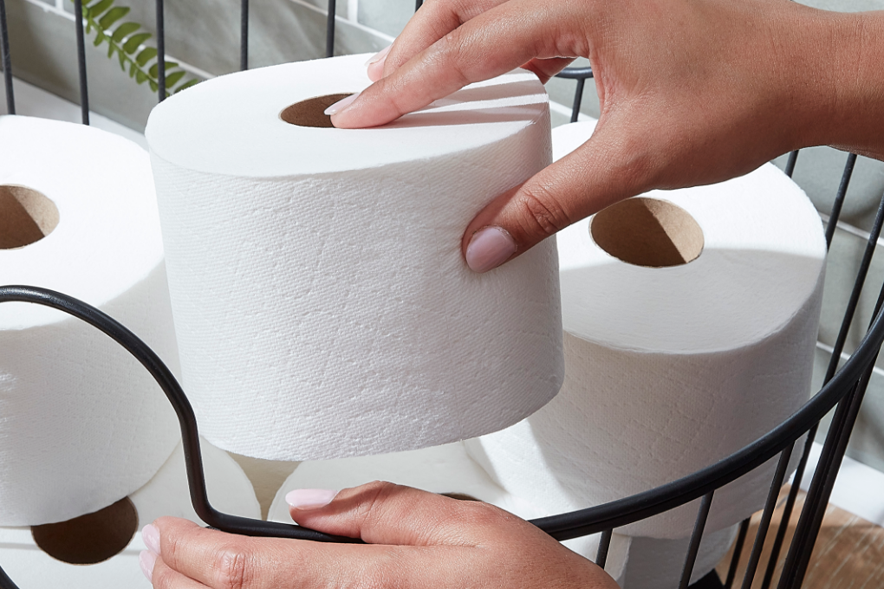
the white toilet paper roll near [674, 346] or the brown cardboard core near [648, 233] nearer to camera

white toilet paper roll

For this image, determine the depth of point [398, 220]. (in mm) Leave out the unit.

435

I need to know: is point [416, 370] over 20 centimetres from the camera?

Yes.

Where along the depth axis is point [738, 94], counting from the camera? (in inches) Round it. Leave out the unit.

17

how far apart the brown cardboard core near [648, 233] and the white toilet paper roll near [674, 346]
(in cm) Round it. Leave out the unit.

9

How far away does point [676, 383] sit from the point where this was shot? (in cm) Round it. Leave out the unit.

51

